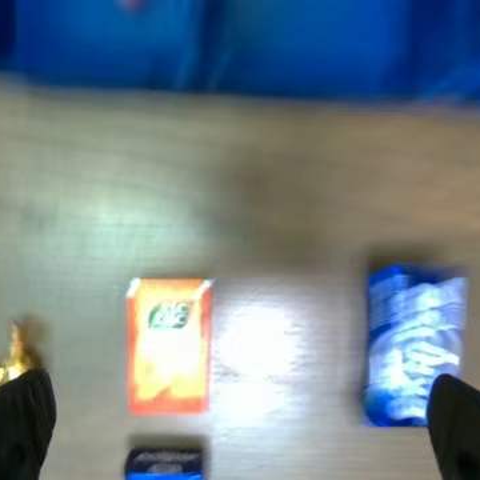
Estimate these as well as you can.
To be level with the blue pack at 415,346, the gripper must still advance 10.5 centimeters.
Seen from the camera, the orange pack at 171,342 lies at a depth of 22.5 centimeters.
With the gripper as reference, the blue pack at 415,346 sits to the right.
To bring the tool in line with the gold candy at 16,359, nudge it left.
Counting only the direction the gripper points, the gold candy at 16,359 is ahead of the jaw tips by 9.2 centimeters.
Aligning the TCP with the orange pack at 171,342 requires a shift to the left.
